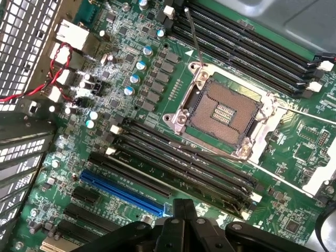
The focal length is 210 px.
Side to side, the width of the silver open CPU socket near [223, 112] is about 8.6 cm.
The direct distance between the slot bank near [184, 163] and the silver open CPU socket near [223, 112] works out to 6.4 cm.
